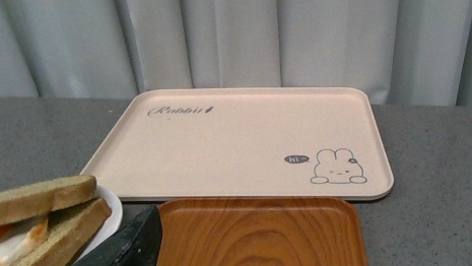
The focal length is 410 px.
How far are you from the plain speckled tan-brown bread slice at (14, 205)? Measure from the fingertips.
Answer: approximately 34.4 centimeters
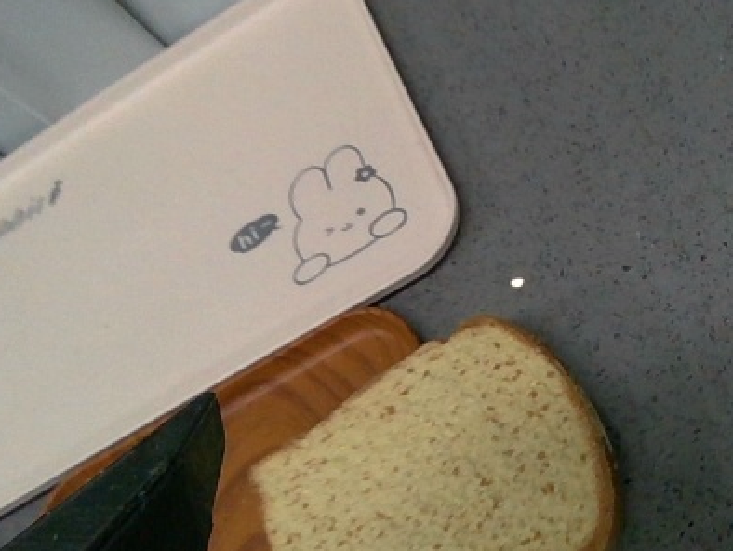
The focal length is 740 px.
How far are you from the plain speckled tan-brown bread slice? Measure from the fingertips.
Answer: approximately 18.3 centimeters
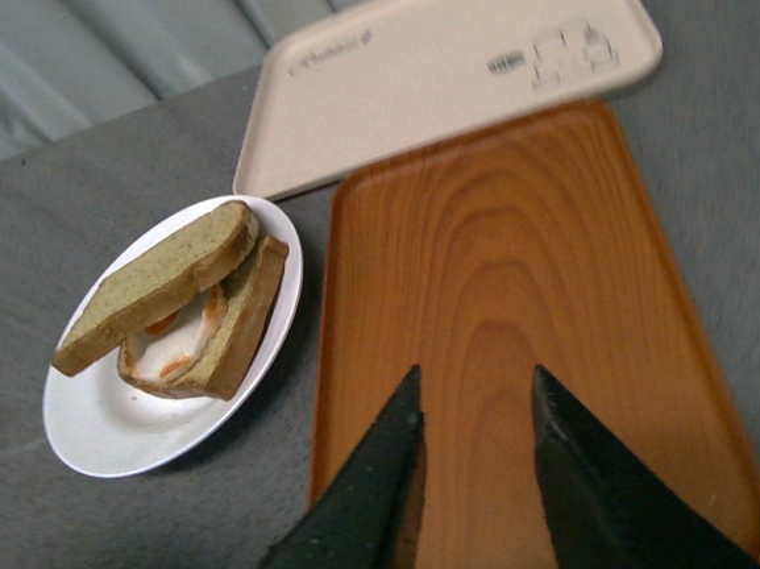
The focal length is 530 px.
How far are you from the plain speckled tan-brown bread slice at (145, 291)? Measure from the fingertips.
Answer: approximately 29.1 centimeters
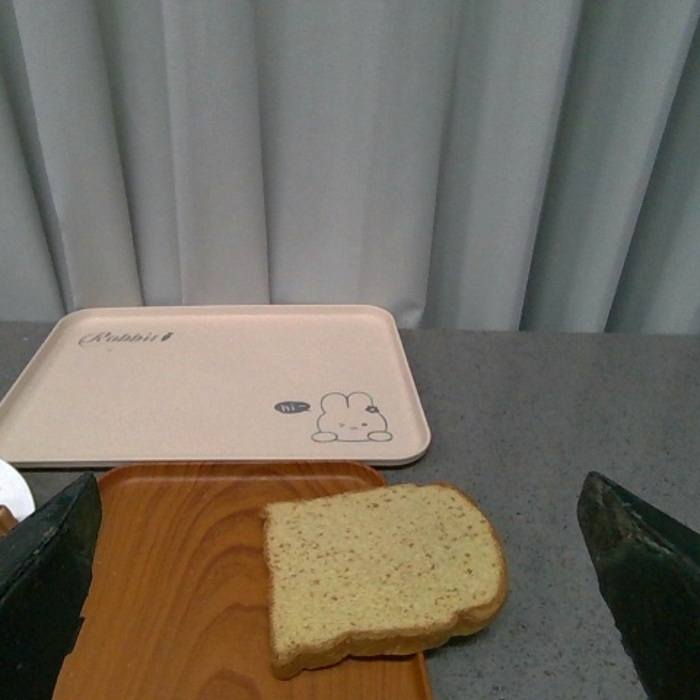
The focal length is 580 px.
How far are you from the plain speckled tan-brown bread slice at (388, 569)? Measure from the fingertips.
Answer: approximately 27.2 centimeters
